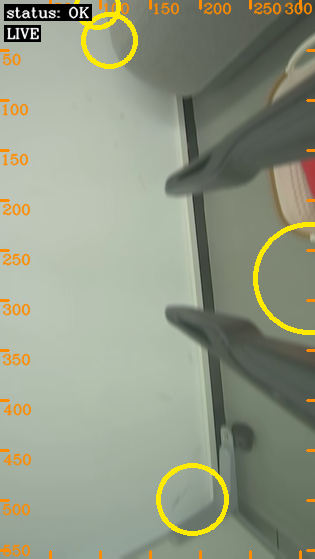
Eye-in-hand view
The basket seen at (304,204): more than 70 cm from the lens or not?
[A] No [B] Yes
[A] No
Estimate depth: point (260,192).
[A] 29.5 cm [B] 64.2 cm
[B] 64.2 cm
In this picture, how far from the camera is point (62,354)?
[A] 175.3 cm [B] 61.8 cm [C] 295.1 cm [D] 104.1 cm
[B] 61.8 cm
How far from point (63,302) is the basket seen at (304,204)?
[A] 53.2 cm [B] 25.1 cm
[A] 53.2 cm
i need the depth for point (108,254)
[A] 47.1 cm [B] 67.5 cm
[B] 67.5 cm
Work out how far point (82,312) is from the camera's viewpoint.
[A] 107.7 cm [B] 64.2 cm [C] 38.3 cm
[B] 64.2 cm
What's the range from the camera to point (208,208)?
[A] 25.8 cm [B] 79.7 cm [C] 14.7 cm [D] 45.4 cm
[B] 79.7 cm
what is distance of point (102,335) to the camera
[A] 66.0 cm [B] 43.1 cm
[A] 66.0 cm
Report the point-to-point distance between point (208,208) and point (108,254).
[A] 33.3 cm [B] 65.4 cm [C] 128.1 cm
[A] 33.3 cm
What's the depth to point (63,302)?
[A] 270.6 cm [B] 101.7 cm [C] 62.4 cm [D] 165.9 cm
[C] 62.4 cm
